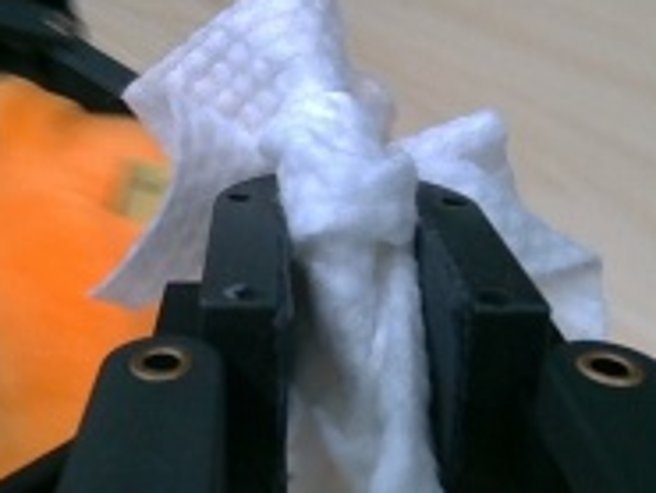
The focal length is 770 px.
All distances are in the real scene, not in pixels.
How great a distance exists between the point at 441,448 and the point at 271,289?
1.02 inches

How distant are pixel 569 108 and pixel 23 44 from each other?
218 millimetres

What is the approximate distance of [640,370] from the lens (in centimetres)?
7.0

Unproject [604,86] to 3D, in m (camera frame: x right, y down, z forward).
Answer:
(0.109, -0.064, 0.312)

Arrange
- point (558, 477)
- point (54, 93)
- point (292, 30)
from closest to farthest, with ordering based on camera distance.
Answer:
point (558, 477)
point (292, 30)
point (54, 93)

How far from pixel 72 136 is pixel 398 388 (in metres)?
0.087

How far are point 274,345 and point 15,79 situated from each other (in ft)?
0.388

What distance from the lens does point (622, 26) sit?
33.8 centimetres

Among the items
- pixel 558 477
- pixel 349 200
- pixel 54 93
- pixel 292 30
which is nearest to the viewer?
pixel 558 477

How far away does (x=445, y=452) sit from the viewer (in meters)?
0.082

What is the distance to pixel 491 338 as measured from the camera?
0.075 metres

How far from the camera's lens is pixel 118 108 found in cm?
15.5

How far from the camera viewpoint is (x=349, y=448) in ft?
0.277

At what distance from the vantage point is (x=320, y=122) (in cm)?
9.4

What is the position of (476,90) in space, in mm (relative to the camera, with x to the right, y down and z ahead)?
(62, -66, 327)

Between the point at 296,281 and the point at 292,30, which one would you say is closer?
the point at 296,281

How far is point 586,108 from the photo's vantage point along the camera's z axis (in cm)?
30.5

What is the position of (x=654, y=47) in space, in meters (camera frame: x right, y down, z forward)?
(0.133, -0.082, 0.323)

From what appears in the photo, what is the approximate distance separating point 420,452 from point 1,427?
0.176 feet

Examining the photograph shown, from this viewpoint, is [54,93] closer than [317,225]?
No

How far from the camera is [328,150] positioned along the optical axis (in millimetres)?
93
